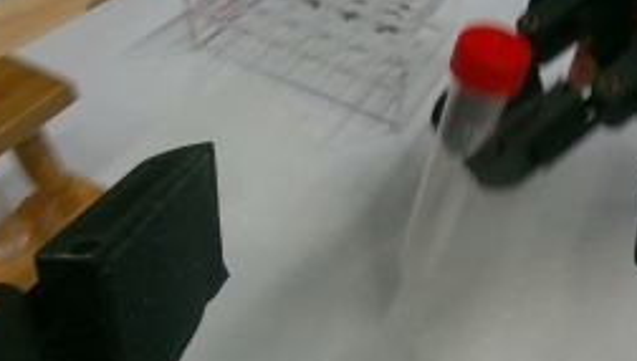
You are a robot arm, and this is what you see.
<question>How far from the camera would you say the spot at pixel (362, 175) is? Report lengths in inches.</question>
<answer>11.9</answer>
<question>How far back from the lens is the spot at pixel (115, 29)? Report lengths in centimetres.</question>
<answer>39.0</answer>
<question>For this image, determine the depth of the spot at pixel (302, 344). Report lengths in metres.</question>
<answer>0.239</answer>
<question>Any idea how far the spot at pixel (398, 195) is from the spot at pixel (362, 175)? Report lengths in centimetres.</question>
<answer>2.3</answer>
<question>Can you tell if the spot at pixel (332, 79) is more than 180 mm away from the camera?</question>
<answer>Yes</answer>
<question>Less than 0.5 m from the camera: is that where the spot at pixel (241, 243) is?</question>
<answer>Yes</answer>
